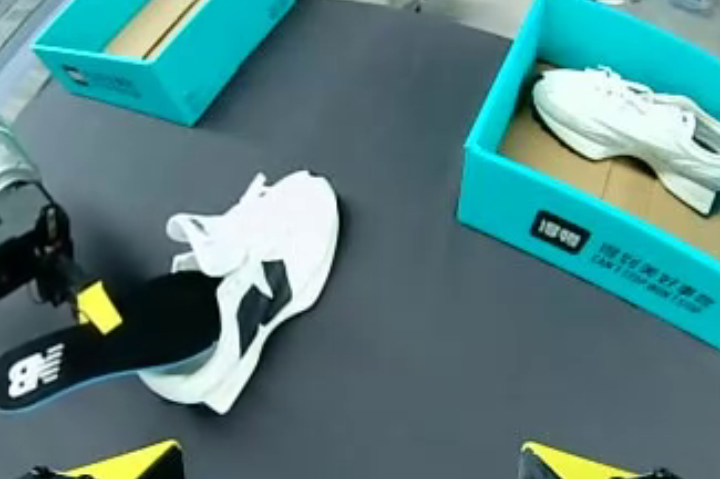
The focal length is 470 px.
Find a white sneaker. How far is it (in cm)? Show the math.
Location: (266, 247)
Opposite edges: (220, 410), (262, 175)
Apparent size = √((262 − 220)² + (410 − 175)²) = 239 px
Real size ≈ 25.4 cm
Depth = focal length × real size ÷ apparent size = 470 × 25.4 ÷ 239 = 49.9 cm
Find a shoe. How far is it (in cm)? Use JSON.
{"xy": [601, 114], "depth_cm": 45.8}
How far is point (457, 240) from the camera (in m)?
0.512
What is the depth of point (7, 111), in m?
0.770
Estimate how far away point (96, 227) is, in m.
0.602
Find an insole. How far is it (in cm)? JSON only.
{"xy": [169, 324], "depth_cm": 39.1}
